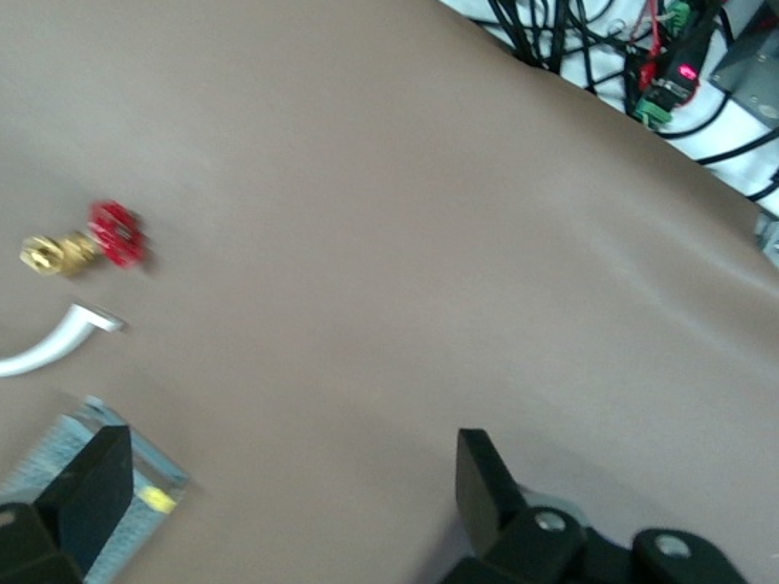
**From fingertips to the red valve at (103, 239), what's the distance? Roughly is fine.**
Around 28 cm to the red valve at (103, 239).

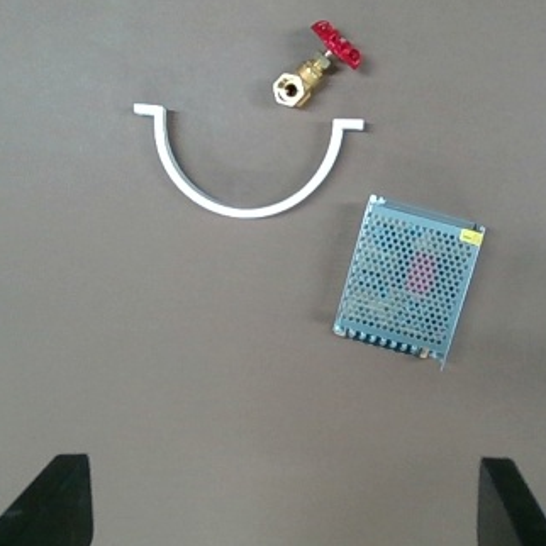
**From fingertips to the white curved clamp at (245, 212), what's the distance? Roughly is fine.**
Around 42 cm to the white curved clamp at (245, 212).

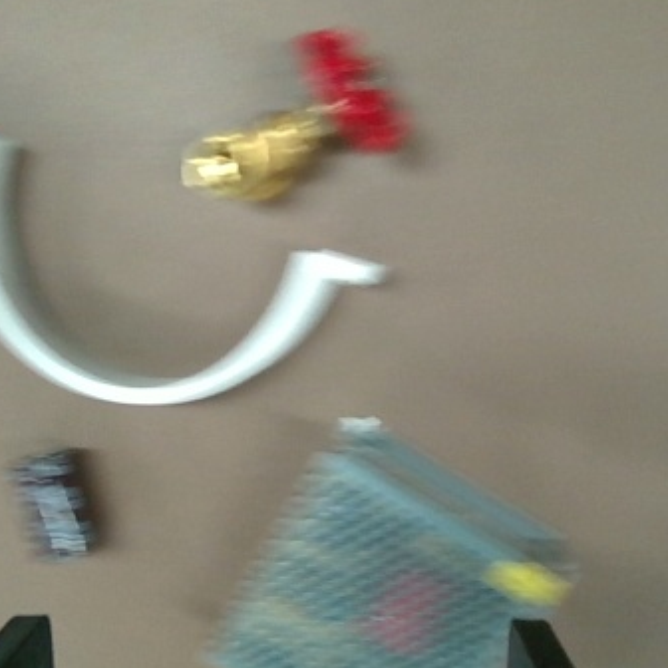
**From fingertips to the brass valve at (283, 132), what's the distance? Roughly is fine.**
Around 20 cm to the brass valve at (283, 132).

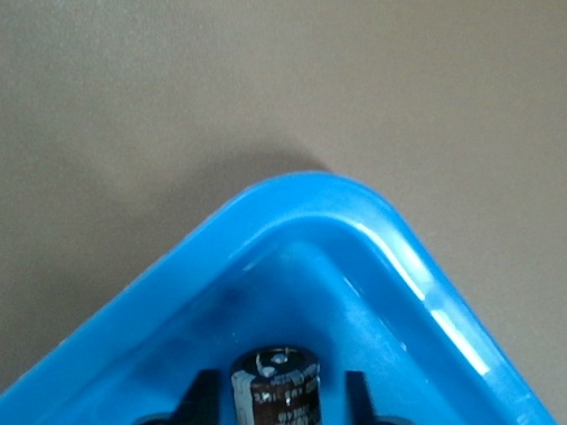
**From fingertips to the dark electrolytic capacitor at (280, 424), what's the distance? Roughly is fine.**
Around 3 cm to the dark electrolytic capacitor at (280, 424).

